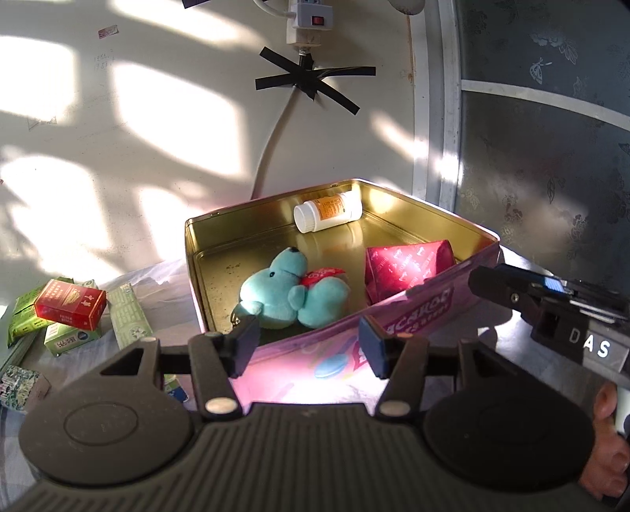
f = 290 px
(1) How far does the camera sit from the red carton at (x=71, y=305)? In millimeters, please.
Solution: Somewhere near 256 millimeters.
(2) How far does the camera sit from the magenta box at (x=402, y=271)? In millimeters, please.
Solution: Somewhere near 290 millimeters.
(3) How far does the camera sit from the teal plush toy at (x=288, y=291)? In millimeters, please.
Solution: Somewhere near 257 millimeters.
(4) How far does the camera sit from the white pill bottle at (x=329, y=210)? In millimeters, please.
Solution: Somewhere near 464 millimeters.
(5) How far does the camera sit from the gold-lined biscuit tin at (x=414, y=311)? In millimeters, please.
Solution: Somewhere near 227 millimeters.
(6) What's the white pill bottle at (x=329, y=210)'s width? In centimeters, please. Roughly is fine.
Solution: Roughly 5 centimeters.
